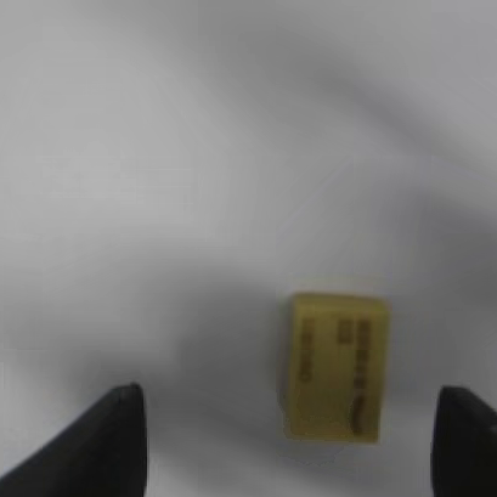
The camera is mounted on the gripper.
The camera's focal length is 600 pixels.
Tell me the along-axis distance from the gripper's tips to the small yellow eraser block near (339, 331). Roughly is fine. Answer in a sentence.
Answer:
Counting only the direction the gripper points, the small yellow eraser block near (339, 331) is ahead of the jaw tips by 2 cm.
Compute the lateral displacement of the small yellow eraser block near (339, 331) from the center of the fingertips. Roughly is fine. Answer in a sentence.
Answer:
Relative to the jaws, the side-to-side position of the small yellow eraser block near (339, 331) is 1 cm right.
